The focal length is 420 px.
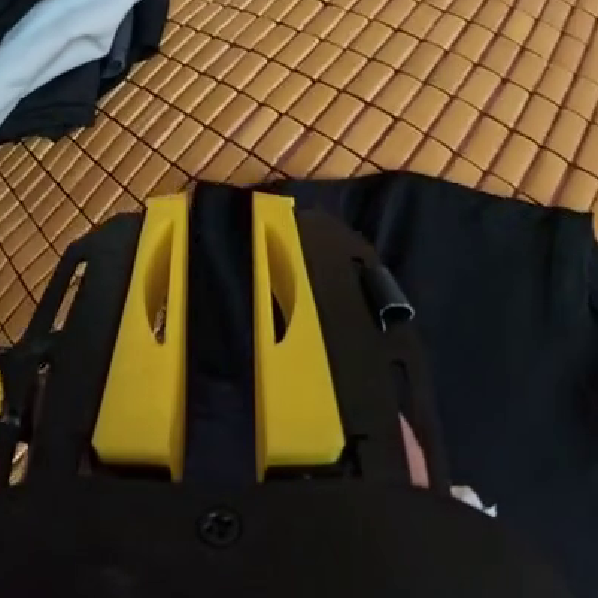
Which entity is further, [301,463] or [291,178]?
[291,178]

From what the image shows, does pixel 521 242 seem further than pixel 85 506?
Yes

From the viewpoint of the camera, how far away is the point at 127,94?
313 mm

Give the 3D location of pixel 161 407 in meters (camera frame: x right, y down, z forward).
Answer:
(-0.022, 0.019, 0.067)

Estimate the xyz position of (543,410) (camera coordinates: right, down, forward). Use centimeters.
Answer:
(13.1, 6.5, 20.8)

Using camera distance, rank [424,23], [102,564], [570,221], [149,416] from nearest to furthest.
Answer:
[102,564]
[149,416]
[570,221]
[424,23]

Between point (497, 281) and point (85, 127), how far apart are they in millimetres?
347

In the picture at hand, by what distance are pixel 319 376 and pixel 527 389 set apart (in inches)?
7.29

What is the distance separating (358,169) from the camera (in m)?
0.259

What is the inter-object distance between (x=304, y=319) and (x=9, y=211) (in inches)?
14.08

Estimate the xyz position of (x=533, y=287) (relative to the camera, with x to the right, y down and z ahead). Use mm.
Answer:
(132, -1, 221)

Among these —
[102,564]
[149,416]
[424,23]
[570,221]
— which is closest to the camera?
[102,564]

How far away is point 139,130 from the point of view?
0.982 feet

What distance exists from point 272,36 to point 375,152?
0.466 ft

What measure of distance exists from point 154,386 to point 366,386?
3.7 cm

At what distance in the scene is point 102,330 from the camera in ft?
0.243

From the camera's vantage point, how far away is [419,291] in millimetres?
230

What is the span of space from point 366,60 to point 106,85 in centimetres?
23.8

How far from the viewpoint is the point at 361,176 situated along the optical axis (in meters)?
0.257

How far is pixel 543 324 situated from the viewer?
21.7 centimetres

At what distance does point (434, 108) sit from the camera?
258 millimetres

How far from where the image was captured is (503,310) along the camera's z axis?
0.222 metres

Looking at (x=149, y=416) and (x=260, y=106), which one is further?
(x=260, y=106)
